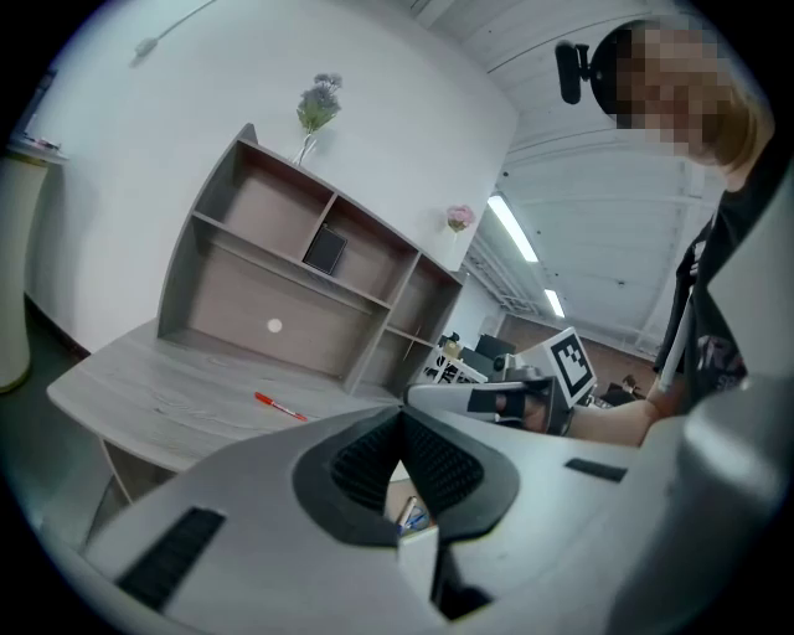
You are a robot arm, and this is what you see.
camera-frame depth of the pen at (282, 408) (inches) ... 13.9
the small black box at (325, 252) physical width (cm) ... 8.5
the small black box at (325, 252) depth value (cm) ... 45.7
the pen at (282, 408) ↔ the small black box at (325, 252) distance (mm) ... 396
